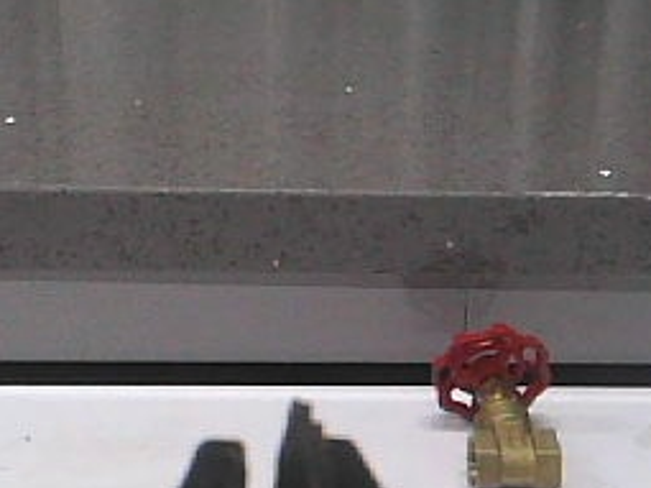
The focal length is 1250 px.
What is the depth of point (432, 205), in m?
0.554
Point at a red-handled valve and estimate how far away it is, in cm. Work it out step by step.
Position in the image: (481, 356)
Endpoints: (436, 381), (550, 355)
Size in pixels = √((550 − 436)² + (381 − 355)²) = 117 px
Real size ≈ 5.0 cm
Distance = focal length × real size ÷ size in pixels = 1250 × 5.0 ÷ 117 = 53.4 cm
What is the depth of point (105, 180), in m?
0.561
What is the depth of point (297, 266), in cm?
56.7
